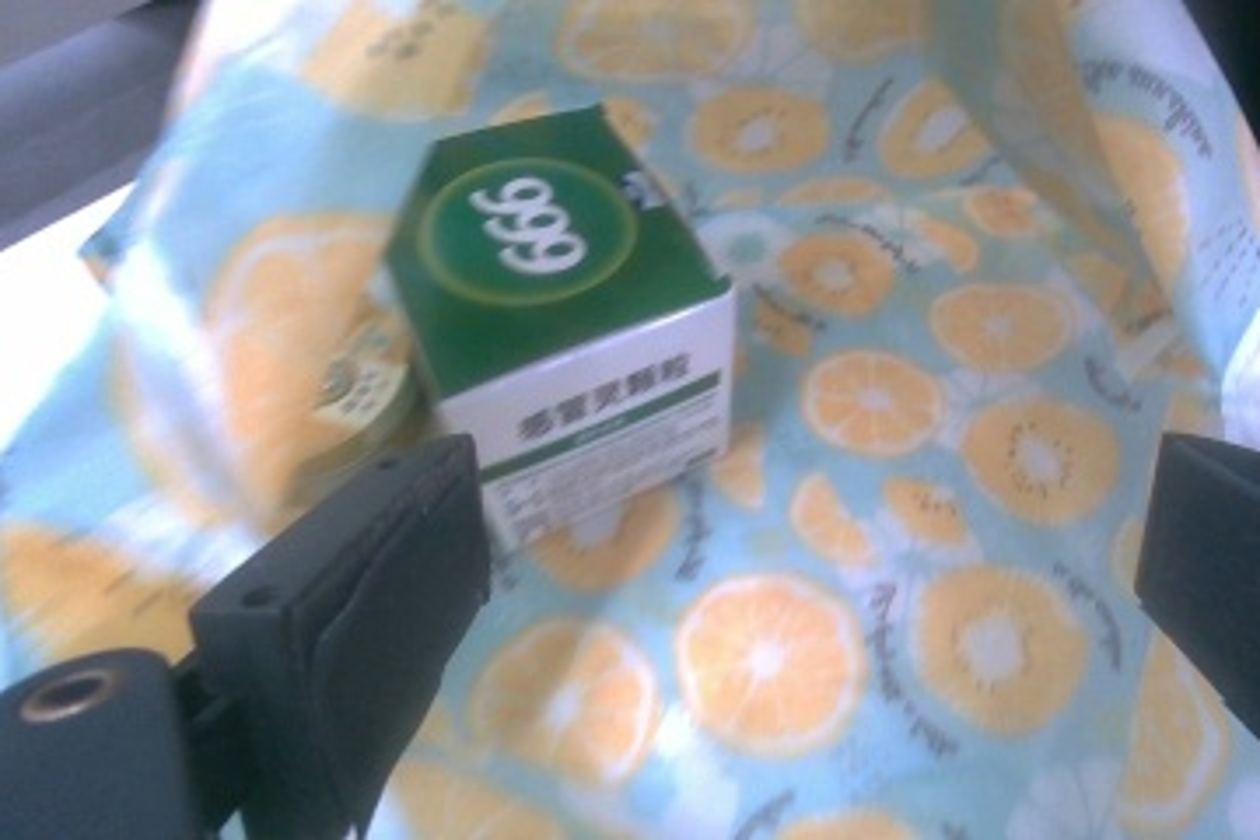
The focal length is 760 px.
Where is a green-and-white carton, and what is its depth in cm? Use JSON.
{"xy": [568, 330], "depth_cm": 17.6}
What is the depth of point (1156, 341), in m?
0.276
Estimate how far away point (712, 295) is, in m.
0.185
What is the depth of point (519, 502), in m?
0.203
